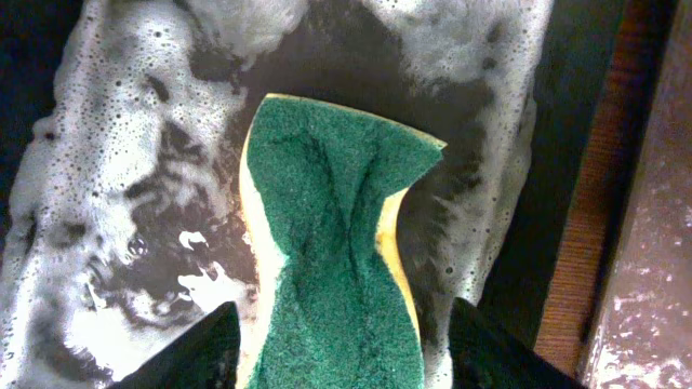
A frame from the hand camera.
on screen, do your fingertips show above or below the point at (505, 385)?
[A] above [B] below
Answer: [A] above
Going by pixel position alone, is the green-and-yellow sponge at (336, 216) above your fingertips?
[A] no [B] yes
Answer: [B] yes
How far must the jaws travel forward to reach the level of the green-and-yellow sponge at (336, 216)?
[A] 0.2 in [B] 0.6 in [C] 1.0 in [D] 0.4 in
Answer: [C] 1.0 in
